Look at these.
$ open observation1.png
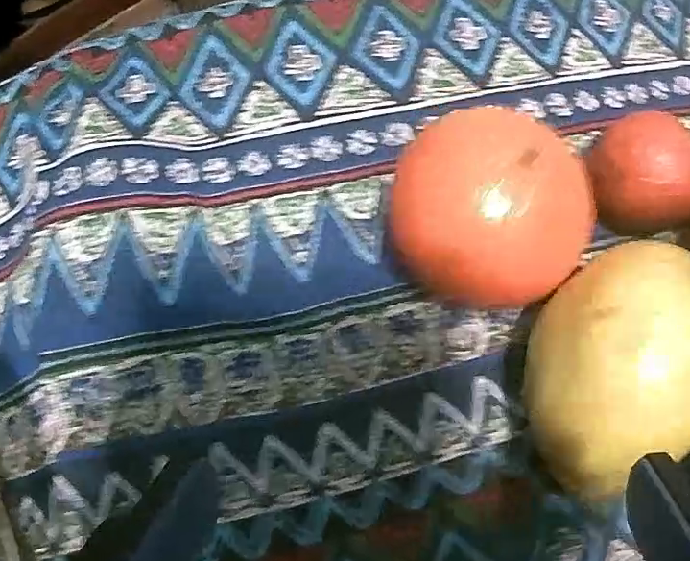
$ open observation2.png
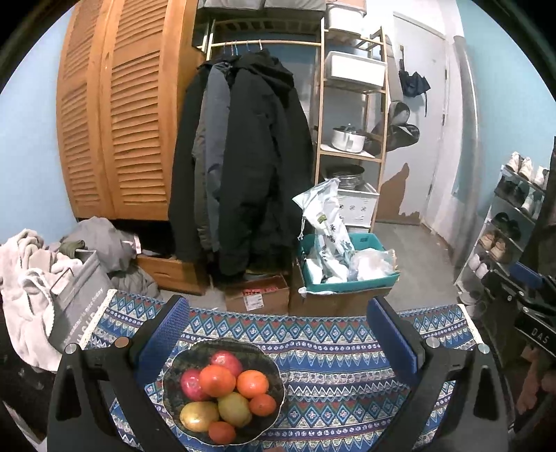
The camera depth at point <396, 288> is 1095 millimetres.
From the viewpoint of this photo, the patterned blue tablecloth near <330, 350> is 432 millimetres away.
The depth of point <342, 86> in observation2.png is 767 millimetres.
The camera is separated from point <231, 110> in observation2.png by 542 millimetres.
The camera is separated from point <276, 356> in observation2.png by 420 millimetres.
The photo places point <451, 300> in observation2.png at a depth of 972 millimetres.
